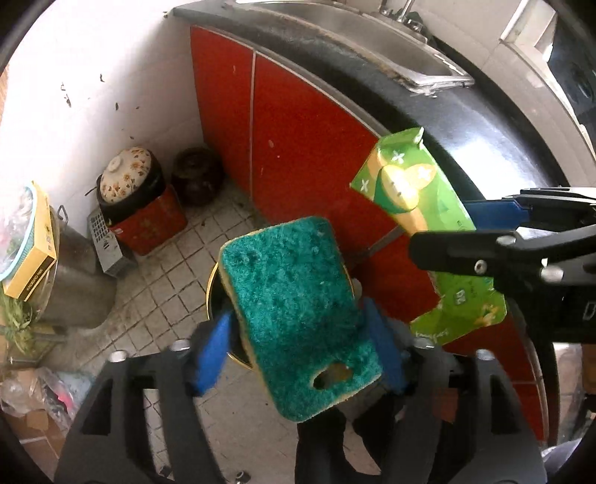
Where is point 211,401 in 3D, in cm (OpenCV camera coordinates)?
(-32.4, 59.0, 65.3)

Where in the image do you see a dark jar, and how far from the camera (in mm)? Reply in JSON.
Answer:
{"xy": [197, 178], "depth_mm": 776}

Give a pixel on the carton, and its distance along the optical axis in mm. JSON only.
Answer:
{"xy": [421, 208], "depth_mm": 102}

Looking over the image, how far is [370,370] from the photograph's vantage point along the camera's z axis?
0.358 feet

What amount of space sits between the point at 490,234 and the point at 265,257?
101 millimetres

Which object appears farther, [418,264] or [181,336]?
[181,336]

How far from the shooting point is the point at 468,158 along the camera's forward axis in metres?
0.168

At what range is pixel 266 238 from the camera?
0.372 ft

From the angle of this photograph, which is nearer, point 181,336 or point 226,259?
point 226,259

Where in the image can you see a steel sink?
(372, 33)

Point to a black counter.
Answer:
(484, 123)

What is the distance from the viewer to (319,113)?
0.984ft

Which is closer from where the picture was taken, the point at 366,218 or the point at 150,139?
the point at 366,218

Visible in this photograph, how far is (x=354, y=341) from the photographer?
11.1 centimetres

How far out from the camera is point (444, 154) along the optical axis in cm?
16.5

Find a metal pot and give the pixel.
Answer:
(75,282)

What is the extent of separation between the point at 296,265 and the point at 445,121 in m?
0.228

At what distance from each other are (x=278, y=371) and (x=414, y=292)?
0.345 meters

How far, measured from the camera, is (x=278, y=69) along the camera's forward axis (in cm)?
29.2

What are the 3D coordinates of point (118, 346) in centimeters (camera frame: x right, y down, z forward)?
(-74.2, 42.7, 65.3)

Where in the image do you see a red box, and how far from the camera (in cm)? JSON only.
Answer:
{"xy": [151, 222], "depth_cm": 69.4}

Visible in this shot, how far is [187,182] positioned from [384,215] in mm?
730

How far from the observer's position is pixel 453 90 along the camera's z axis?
24.2cm
